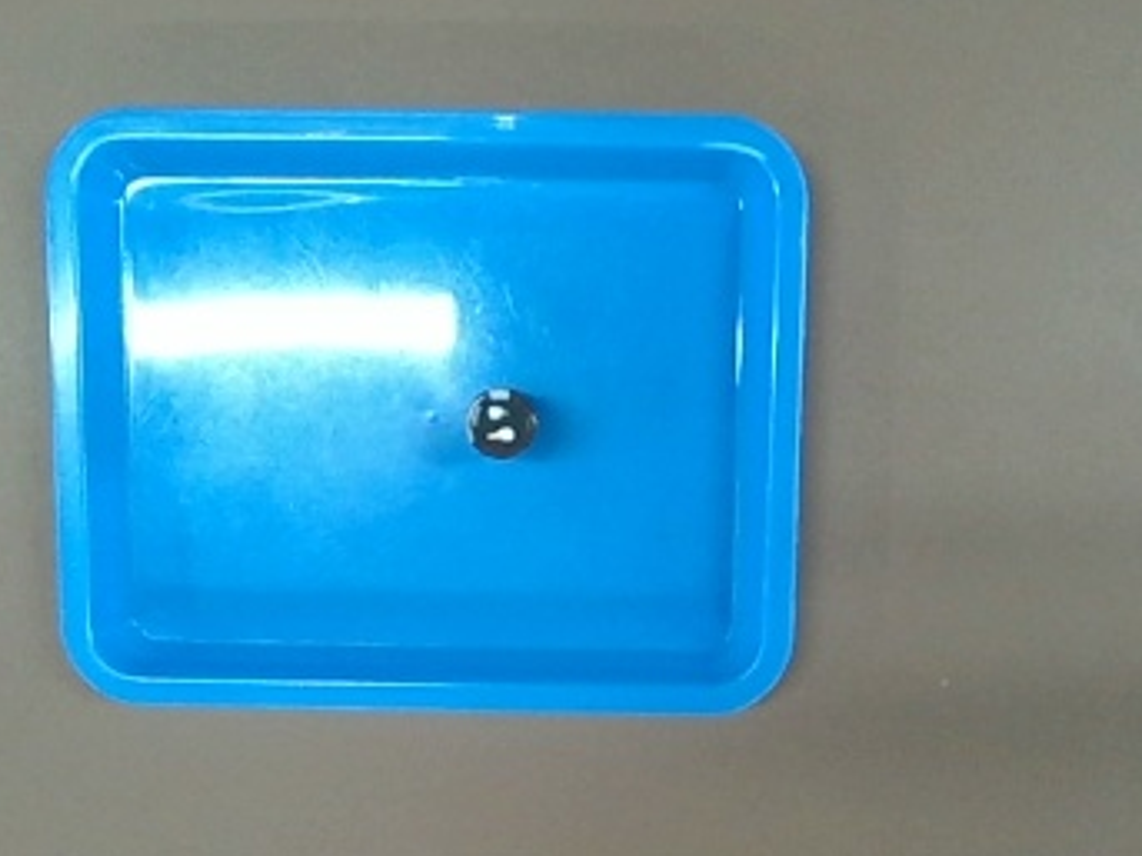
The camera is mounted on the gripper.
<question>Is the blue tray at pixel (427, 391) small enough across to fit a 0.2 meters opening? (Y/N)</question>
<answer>N</answer>
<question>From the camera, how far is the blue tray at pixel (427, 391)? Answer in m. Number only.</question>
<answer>0.597</answer>
